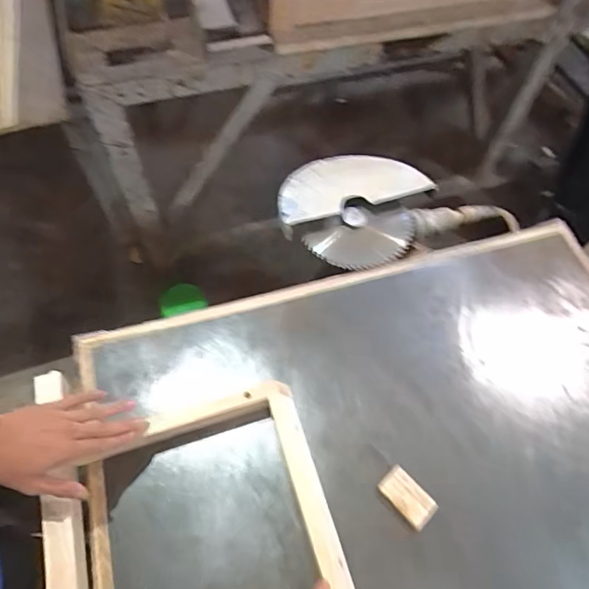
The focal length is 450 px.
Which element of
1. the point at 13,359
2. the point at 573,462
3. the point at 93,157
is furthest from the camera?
the point at 13,359

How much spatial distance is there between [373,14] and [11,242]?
1456 millimetres

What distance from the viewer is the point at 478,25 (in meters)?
0.99

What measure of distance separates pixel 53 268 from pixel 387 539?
1.49 metres

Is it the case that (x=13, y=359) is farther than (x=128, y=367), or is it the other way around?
(x=13, y=359)

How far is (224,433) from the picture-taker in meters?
0.61

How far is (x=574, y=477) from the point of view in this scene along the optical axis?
23.98 inches

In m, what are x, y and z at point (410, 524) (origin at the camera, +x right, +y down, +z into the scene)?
(0.144, 0.284, 0.560)

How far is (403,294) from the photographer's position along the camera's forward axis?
727 millimetres

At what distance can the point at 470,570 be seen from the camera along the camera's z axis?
546mm

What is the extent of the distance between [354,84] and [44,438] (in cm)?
233.8

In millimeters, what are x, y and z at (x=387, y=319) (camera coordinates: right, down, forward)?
(145, 39, 707)

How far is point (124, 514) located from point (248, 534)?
15.3 cm

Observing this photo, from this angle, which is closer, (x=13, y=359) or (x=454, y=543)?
(x=454, y=543)

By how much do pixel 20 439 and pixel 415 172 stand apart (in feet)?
2.42

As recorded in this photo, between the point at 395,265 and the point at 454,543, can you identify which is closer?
the point at 454,543

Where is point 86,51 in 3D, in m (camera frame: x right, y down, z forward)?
(-0.376, -0.439, 0.820)

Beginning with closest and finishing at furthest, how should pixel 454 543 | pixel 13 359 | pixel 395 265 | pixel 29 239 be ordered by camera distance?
pixel 454 543
pixel 395 265
pixel 13 359
pixel 29 239

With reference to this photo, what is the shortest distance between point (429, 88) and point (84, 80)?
1.77m

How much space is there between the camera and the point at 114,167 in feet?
3.25

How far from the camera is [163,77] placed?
840 mm

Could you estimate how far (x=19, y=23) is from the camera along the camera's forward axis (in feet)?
3.10

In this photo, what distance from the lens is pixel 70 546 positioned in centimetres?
50.7
